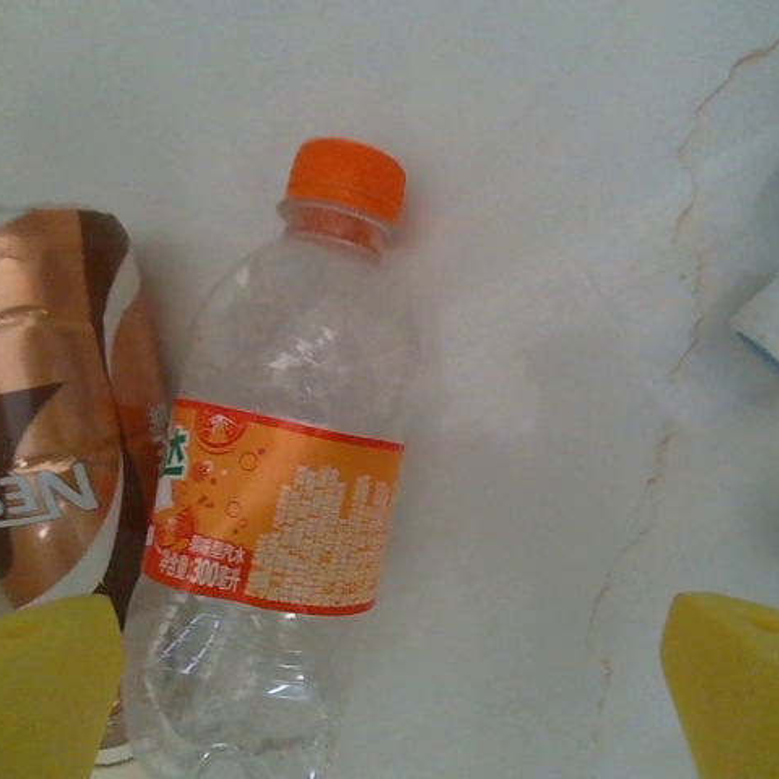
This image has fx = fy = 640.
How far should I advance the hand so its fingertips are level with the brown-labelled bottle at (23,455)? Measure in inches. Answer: 2.4
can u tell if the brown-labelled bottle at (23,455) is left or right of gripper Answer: left
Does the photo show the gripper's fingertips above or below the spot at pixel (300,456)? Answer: below
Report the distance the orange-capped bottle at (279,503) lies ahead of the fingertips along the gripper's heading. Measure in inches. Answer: 1.7
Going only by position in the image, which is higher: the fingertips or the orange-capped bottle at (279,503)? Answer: the orange-capped bottle at (279,503)
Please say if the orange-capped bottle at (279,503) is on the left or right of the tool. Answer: left
